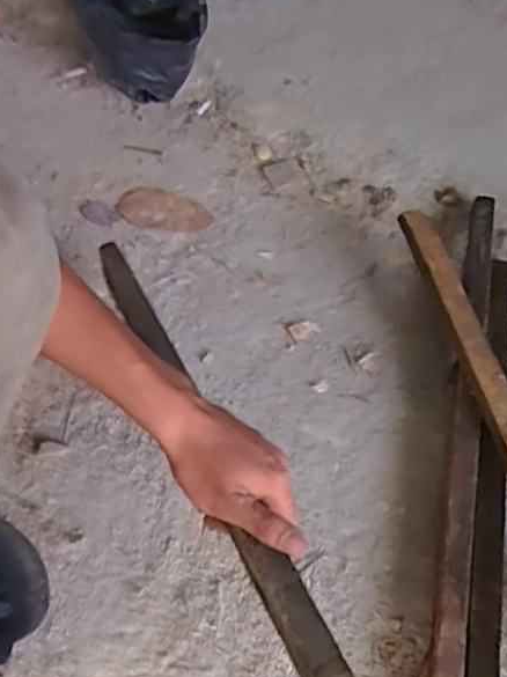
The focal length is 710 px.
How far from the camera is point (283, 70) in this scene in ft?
3.290

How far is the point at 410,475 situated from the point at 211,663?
268 mm

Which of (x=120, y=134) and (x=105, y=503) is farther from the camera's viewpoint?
(x=120, y=134)

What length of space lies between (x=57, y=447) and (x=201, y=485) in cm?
26.6

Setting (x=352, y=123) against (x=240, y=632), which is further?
(x=352, y=123)

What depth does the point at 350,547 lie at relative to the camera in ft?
2.193

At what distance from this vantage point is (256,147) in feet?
3.129

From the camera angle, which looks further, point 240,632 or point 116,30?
point 116,30

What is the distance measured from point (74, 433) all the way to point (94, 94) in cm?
51.8

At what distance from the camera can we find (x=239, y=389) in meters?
0.744

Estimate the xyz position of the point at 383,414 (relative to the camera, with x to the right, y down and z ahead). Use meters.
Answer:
(0.138, 0.081, 0.751)

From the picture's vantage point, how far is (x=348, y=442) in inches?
28.58

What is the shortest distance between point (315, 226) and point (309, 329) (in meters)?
0.169

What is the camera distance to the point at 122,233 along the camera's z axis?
849mm

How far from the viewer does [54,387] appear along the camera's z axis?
0.731 metres

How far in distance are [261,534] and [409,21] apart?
38.50 inches

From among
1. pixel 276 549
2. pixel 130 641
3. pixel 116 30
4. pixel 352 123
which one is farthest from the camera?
pixel 352 123

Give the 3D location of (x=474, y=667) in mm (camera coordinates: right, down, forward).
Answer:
(186, 278, 597)

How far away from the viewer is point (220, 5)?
3.452 ft

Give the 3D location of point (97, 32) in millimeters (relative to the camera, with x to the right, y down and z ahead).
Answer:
(-196, -384, 893)

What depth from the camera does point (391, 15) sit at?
1.156 m

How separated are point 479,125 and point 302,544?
796 mm

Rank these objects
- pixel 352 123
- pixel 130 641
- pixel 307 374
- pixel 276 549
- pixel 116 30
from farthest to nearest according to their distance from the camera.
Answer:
pixel 352 123, pixel 116 30, pixel 307 374, pixel 130 641, pixel 276 549
